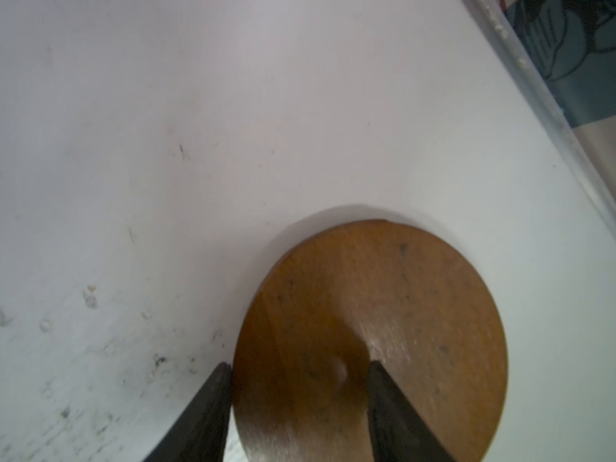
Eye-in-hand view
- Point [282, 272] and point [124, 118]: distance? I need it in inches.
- About 3.2 in.
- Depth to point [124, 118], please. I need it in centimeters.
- About 9.4 cm.
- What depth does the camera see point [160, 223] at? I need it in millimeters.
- About 97 mm.
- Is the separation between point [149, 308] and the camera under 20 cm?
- Yes.
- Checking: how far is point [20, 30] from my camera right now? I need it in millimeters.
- About 89 mm.
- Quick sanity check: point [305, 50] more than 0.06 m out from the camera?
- Yes.
